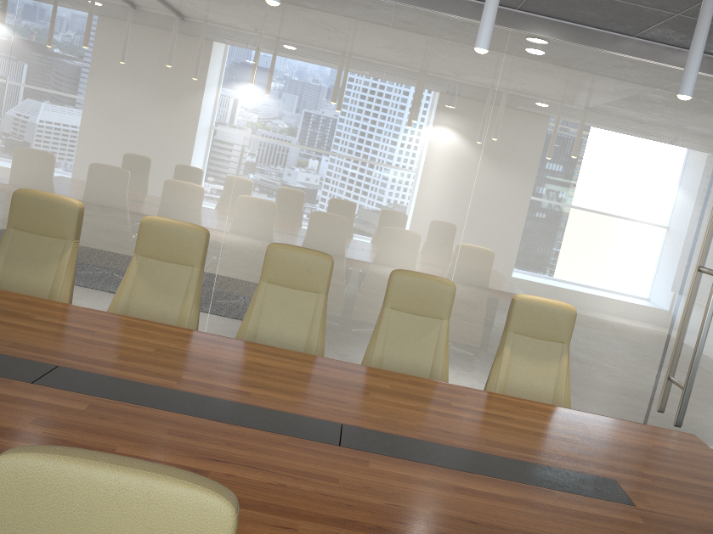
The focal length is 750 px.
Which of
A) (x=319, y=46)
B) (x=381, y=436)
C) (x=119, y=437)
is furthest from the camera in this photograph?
(x=319, y=46)

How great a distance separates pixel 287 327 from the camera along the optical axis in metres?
4.71

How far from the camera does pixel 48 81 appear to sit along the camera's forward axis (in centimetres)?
636

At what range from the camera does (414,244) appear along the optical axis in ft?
21.3

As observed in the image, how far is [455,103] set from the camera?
631 centimetres

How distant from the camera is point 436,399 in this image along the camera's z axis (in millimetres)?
3885

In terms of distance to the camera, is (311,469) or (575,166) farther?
(575,166)

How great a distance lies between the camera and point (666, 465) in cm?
359

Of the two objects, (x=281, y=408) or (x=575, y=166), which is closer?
(x=281, y=408)

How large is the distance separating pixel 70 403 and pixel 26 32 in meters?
4.55

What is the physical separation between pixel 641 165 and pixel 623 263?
857mm

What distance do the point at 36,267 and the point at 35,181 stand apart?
6.75ft

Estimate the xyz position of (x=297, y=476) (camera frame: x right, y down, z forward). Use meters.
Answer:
(-0.20, 0.73, 2.62)

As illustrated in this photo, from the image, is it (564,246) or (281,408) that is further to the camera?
(564,246)

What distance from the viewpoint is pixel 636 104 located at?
628 centimetres

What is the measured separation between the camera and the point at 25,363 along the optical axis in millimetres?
3167

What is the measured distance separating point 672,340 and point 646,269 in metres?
0.70

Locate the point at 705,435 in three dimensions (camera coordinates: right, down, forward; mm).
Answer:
(3152, 1527, 6690)

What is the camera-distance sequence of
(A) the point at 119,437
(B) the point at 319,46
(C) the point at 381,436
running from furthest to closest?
(B) the point at 319,46
(C) the point at 381,436
(A) the point at 119,437

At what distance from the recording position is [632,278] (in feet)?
21.3

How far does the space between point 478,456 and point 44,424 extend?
1.70m

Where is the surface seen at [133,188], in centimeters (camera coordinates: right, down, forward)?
(-188, -66, 646)

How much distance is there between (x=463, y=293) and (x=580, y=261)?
104 centimetres
